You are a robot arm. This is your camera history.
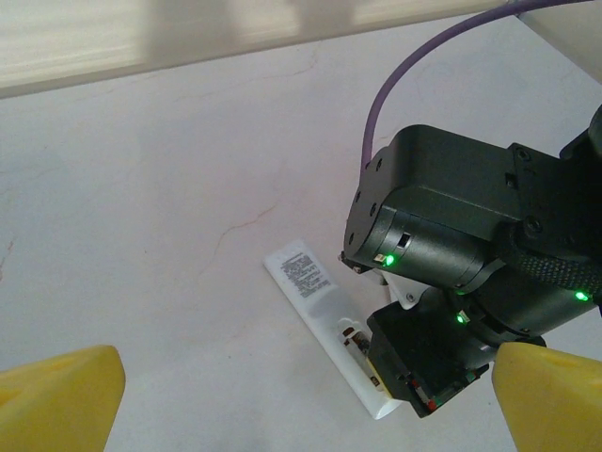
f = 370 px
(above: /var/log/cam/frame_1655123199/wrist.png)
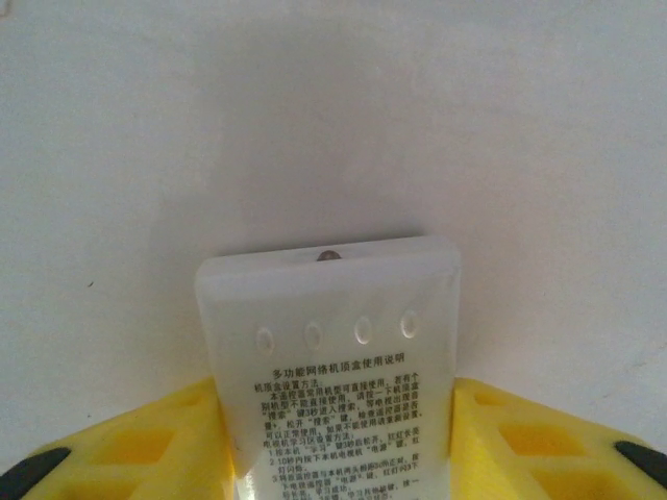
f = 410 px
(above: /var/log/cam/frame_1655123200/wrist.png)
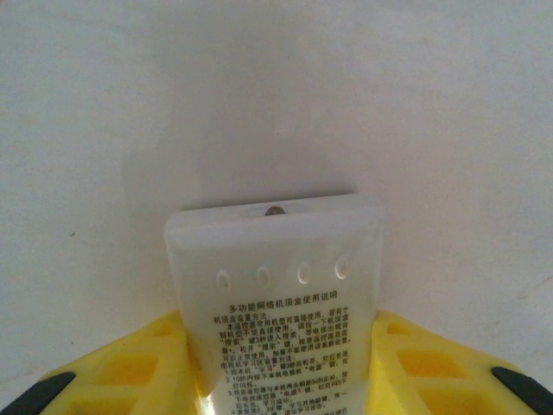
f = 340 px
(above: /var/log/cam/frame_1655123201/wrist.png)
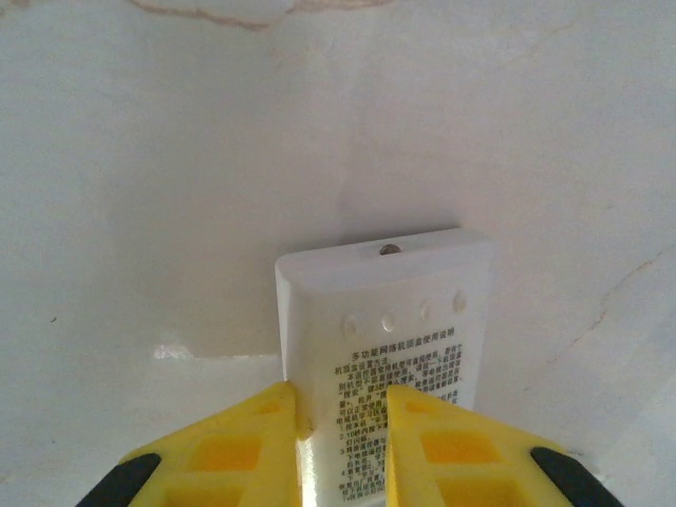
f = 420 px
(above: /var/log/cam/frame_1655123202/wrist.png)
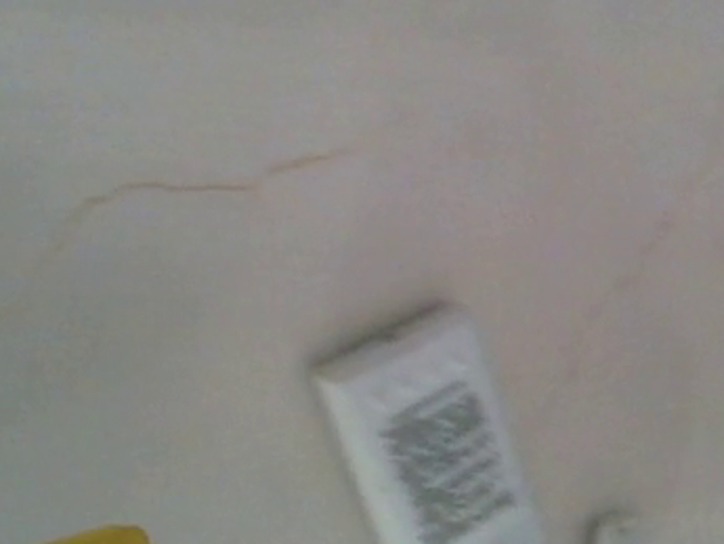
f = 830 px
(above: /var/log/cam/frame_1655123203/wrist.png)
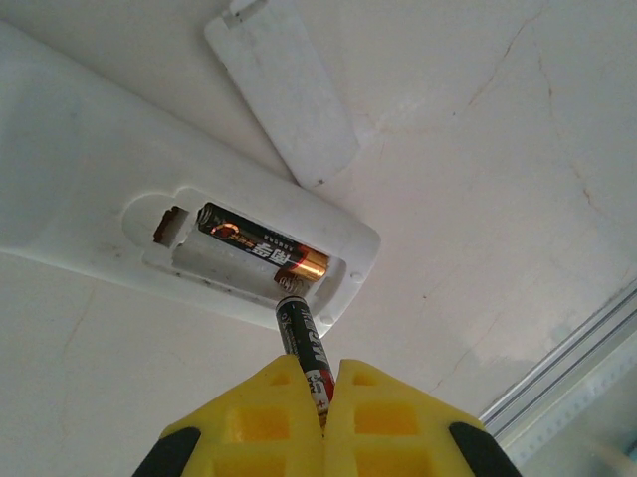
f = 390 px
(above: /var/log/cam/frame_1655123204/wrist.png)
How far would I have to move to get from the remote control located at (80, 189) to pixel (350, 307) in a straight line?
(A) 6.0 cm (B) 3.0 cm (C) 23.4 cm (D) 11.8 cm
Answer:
D
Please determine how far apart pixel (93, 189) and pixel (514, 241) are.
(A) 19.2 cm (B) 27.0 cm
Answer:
A
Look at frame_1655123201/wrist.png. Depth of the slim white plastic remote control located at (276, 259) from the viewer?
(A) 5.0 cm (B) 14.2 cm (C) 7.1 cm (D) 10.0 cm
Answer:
C
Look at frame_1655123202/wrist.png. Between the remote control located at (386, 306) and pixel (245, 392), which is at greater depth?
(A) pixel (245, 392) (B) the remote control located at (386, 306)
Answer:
A
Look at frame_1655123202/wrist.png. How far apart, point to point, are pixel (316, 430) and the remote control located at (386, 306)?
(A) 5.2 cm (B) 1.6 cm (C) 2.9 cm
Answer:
C
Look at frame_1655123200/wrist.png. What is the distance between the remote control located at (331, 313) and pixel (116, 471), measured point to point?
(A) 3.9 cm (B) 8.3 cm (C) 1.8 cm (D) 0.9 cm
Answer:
A
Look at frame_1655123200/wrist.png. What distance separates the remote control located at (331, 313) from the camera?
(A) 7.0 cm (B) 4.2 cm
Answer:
A
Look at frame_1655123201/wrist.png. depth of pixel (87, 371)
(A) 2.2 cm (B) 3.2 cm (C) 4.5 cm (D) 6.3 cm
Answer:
D
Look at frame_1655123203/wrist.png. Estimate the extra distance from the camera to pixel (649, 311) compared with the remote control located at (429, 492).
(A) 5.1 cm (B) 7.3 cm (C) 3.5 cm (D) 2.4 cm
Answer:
A
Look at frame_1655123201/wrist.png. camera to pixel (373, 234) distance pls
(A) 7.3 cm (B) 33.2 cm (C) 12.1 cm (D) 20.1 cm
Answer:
A
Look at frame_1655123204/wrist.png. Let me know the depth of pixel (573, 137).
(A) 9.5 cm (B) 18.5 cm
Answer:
B
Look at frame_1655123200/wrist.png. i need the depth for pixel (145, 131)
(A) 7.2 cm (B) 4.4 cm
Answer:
A
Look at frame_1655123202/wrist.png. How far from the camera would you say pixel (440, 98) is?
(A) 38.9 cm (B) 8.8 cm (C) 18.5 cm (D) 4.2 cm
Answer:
B
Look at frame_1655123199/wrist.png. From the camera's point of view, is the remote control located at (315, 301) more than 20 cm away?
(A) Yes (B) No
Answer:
A
